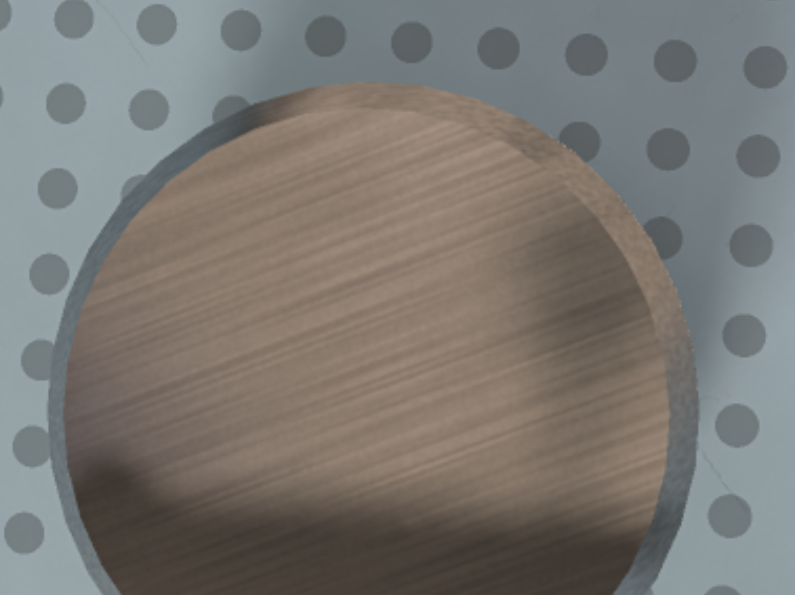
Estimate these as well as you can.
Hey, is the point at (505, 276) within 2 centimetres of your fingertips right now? no
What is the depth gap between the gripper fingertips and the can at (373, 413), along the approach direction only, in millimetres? 26
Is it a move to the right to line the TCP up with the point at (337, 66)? no
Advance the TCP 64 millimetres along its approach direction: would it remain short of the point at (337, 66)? yes
